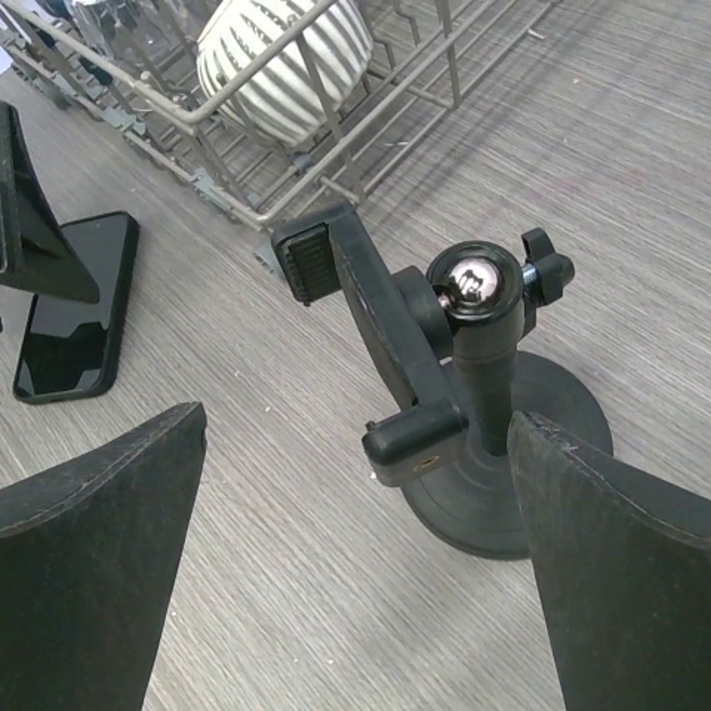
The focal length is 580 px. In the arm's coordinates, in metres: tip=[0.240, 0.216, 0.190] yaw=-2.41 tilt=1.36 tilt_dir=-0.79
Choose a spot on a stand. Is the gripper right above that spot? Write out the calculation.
Stand: at (482, 385)
Going straight down, the gripper lands at: (437, 537)
Error right in the picture ≈ 0.032 m
Error up in the picture ≈ 0.032 m
Picture right, in the arm's axes = (cos(yaw), sin(yaw)) = (cos(-2.41), sin(-2.41)) = (-0.744, -0.668)
Picture up, in the arm's axes = (-sin(yaw), cos(yaw)) = (0.668, -0.744)
Move = error right × picture right + error up × picture up = 0.032 × (-0.744, -0.668) + 0.032 × (0.668, -0.744) = (-0.002, -0.045) m
Target = tip + move = (0.240, 0.216) + (-0.002, -0.045) = (0.238, 0.171) m
Length of the move = √((-0.002)² + (-0.045)²) = 0.045 m
Lined up (within 0.02 m)? 0.045 ≥ 0.02, so no
